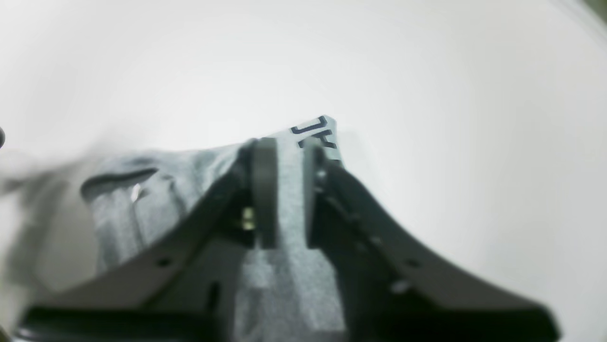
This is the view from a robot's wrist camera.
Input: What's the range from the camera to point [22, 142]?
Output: 25.2 cm
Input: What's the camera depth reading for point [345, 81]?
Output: 28.2 cm
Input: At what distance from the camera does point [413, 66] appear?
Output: 28.9 cm
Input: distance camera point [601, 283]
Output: 23.2 cm
